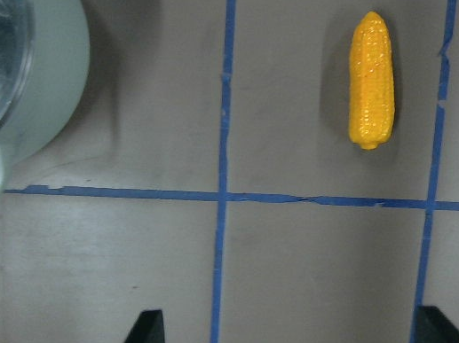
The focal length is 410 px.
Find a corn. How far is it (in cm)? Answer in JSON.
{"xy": [371, 116], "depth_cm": 40.5}
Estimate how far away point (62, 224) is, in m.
0.45
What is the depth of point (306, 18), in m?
0.43
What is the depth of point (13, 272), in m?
0.46
